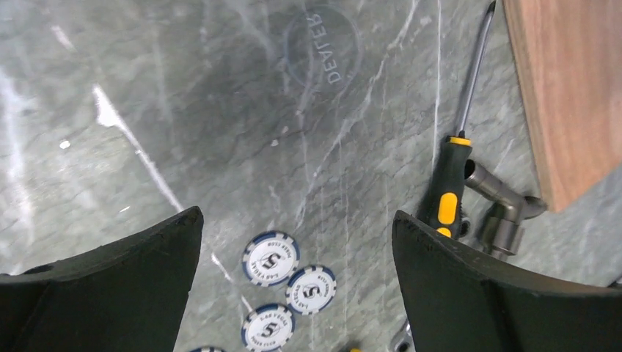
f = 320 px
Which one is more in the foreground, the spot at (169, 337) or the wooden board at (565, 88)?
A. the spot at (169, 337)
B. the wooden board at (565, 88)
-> A
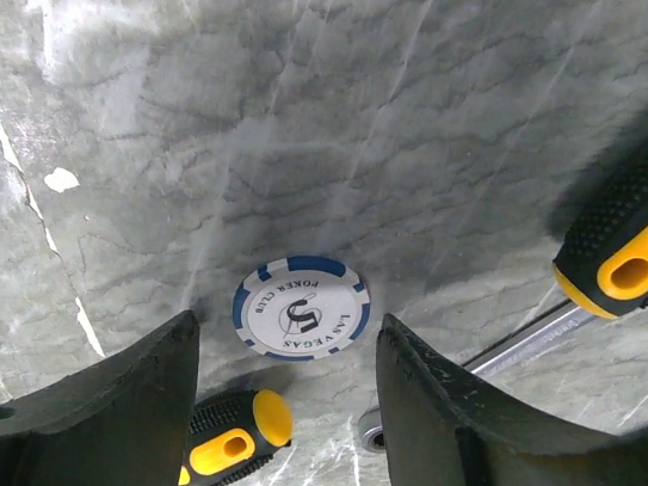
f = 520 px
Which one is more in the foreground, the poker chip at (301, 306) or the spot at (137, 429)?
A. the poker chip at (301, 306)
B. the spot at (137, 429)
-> B
